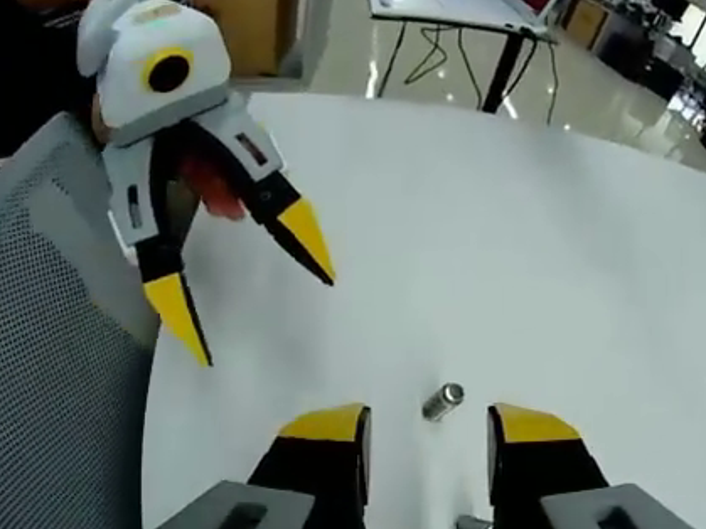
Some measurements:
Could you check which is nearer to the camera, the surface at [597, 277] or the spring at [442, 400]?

the spring at [442, 400]

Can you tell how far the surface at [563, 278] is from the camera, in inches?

12.7 inches

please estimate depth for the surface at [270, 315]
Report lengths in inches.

11.2 inches

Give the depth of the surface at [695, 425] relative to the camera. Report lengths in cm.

21.3 centimeters

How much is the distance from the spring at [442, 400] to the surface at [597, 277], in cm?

25.1 centimeters

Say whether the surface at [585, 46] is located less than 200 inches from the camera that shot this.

yep

